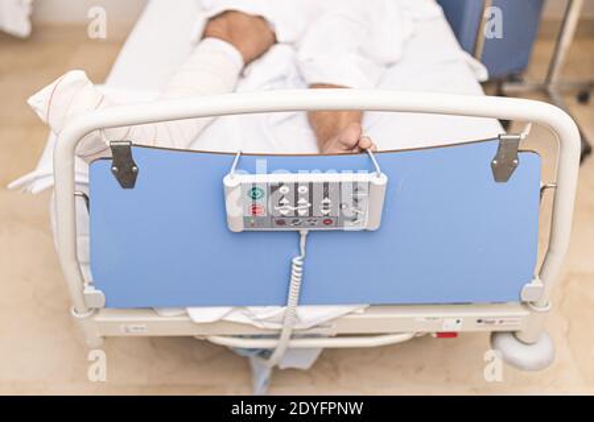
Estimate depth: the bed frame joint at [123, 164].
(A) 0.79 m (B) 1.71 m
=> B
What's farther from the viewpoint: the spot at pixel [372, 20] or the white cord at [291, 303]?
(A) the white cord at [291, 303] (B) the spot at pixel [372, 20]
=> B
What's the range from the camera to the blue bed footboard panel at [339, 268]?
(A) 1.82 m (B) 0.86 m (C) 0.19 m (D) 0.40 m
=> A
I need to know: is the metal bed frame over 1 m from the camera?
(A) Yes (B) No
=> A
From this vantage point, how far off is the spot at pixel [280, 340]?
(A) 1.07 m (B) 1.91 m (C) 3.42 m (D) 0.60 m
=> B
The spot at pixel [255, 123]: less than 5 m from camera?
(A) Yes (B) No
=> A
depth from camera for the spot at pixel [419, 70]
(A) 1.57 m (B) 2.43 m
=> B
